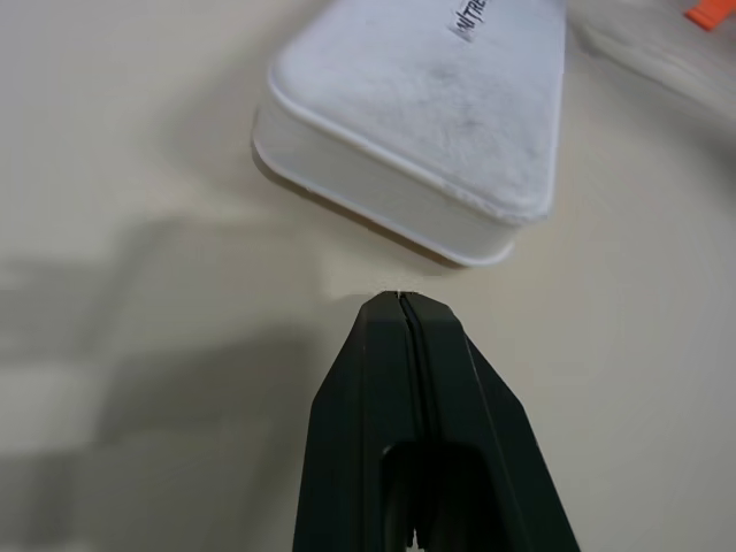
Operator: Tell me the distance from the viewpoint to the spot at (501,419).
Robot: Around 6.1cm.
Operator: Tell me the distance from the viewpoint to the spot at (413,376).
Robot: Around 6.5cm.
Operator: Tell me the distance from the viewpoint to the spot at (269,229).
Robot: Around 11.5cm.
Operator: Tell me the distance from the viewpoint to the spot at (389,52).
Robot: Around 11.5cm.
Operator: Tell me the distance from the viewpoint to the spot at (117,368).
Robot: Around 8.9cm.
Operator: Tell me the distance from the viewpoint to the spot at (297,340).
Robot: Around 10.2cm.
